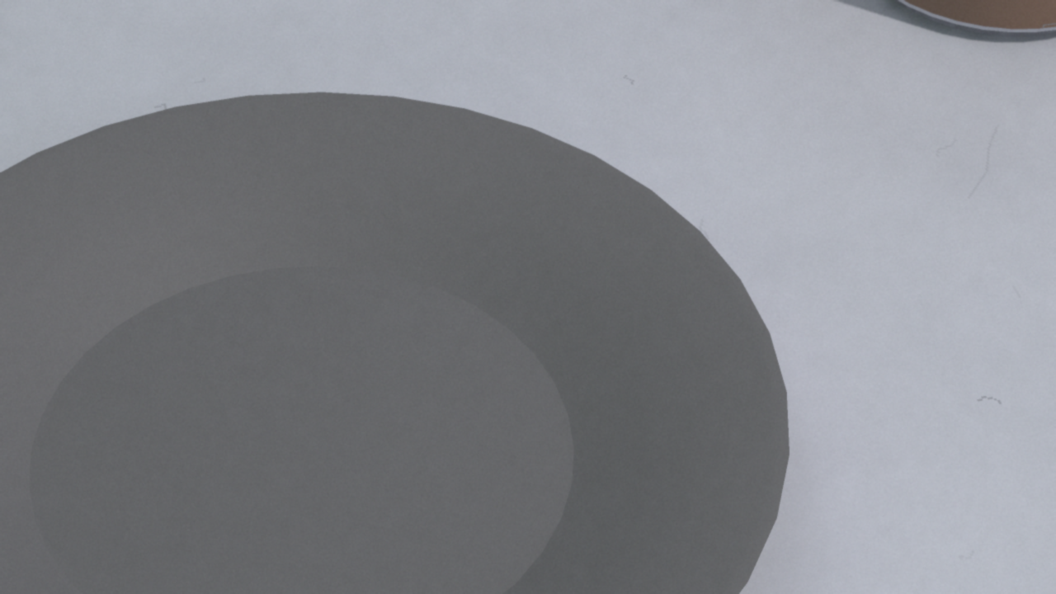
(1) Taking depth into account, what's the distance between the point at column 807, row 319 and the point at column 223, row 510, in centimetres?
Solution: approx 13.1 cm
(2) Find the distance between the point at column 15, row 321 and the camera. (Unit: centimetres)
Solution: 41.9 cm from the camera.
(3) Tell me the distance from the viewpoint to the point at column 807, row 319. (Unit: centimetres)
Solution: 44.0 cm.
(4) How far back from the lens is the point at column 638, row 512, in centimetres?
Solution: 38.6 cm, roughly.
